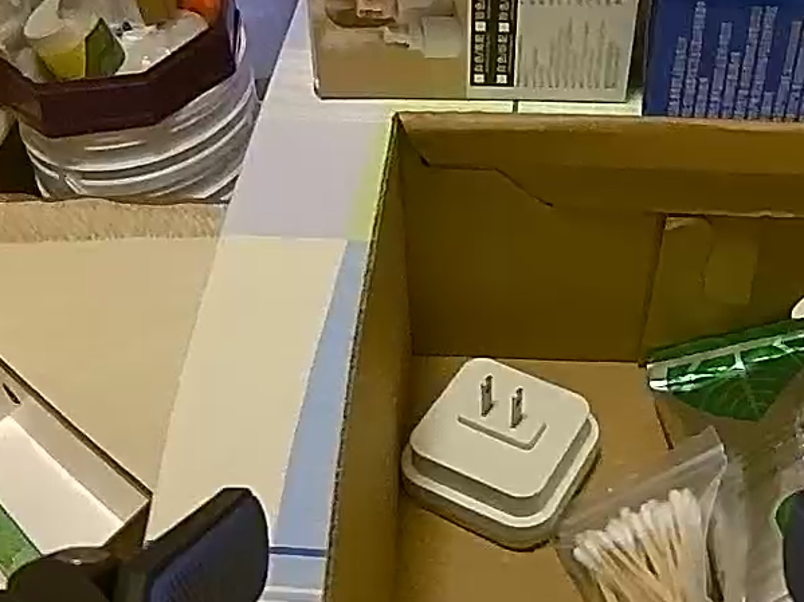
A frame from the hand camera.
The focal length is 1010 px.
From the camera's view, to catch the white plug adapter before it topples sideways into the green-topped foil pouch, put the support on its left or right side? Answer: Right.
Suppose a half-photo thumbnail must exclude the green-topped foil pouch. Which half, left or right, should it show? Answer: Left.
